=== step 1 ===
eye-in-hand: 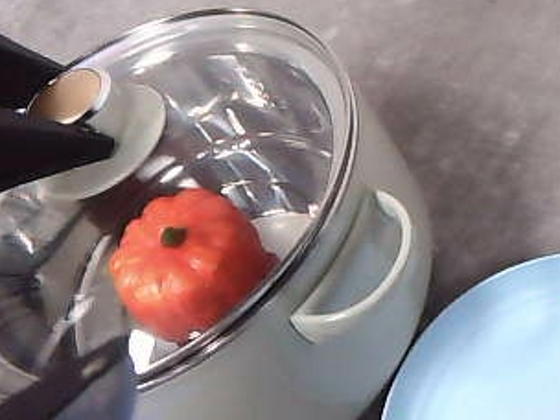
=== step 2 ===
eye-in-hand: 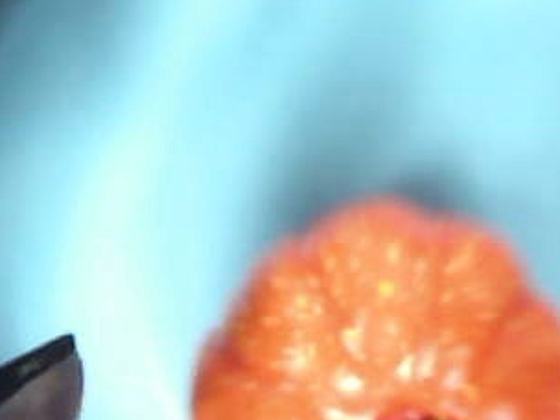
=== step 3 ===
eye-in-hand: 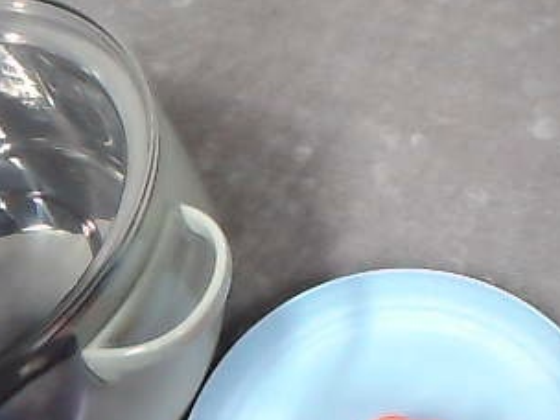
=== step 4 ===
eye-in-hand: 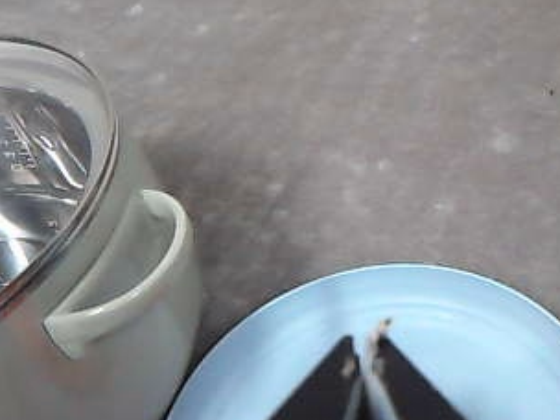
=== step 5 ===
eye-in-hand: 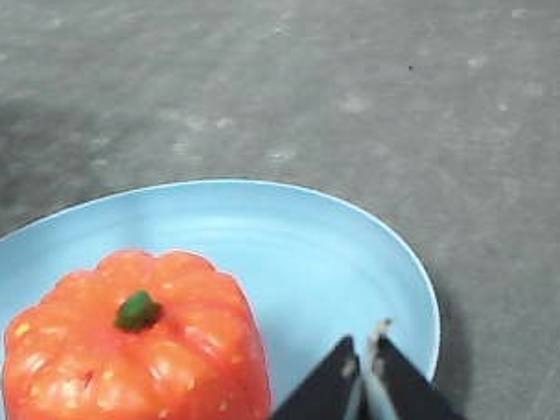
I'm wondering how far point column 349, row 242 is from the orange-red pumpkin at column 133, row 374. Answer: 5.1 inches.
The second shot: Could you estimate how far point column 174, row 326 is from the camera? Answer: 8.1 inches.
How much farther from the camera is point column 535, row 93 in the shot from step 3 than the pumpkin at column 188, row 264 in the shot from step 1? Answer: 3.3 inches.
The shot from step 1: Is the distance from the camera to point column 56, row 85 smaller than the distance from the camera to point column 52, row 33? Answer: Yes.
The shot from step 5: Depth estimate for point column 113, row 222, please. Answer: 14.7 inches.
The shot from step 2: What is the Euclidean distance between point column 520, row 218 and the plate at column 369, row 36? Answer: 2.3 inches.
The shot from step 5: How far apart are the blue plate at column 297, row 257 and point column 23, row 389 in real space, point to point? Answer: 5.4 inches.
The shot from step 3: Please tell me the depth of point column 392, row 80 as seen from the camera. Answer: 20.7 inches.
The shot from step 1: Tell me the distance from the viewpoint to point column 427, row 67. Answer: 22.7 inches.
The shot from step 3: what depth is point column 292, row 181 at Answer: 19.4 inches.
